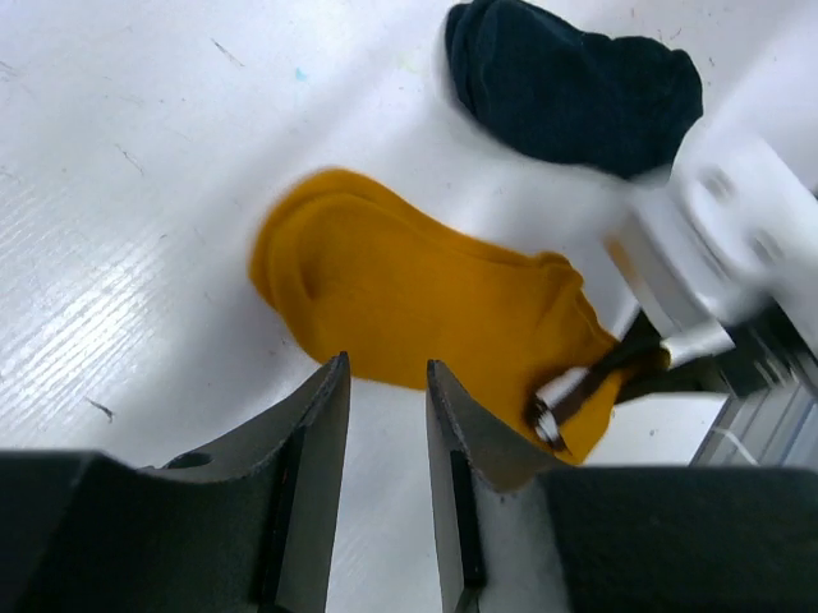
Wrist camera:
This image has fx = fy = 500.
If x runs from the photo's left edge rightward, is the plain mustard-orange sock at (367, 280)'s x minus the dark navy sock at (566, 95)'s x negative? yes
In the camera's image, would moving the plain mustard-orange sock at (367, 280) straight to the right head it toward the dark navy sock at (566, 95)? yes
